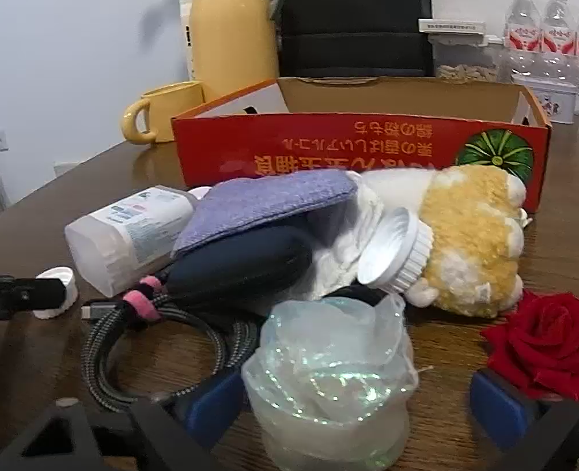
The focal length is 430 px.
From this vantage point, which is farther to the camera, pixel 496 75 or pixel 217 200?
pixel 496 75

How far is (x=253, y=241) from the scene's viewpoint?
0.195 metres

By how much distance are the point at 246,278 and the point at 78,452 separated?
122 mm

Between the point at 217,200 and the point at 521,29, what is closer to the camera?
the point at 217,200

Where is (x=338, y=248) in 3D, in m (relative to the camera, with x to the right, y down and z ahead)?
(0.025, 0.006, 0.216)

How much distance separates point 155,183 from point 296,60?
1.307 feet

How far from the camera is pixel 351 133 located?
31.9 centimetres

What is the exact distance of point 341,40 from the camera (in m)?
0.665

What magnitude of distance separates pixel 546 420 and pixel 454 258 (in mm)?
115

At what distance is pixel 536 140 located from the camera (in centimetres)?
26.1

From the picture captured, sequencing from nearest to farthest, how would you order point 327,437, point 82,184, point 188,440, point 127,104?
point 188,440 < point 327,437 < point 82,184 < point 127,104

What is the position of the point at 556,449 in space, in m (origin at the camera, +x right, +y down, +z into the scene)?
(0.047, 0.038, 0.058)

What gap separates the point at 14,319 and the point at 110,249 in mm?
103

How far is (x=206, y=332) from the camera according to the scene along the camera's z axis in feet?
0.695

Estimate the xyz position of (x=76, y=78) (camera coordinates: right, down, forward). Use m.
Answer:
(-0.646, -0.469, 1.106)

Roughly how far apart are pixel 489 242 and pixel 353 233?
0.069 meters

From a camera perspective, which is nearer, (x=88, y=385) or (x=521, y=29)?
(x=88, y=385)

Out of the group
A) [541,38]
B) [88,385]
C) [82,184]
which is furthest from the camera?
[541,38]

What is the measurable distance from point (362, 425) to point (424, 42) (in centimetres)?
64.4

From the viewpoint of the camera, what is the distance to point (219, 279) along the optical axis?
185 mm

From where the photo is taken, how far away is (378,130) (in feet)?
1.011

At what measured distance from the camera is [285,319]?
12.9cm

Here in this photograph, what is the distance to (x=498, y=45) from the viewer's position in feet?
1.784
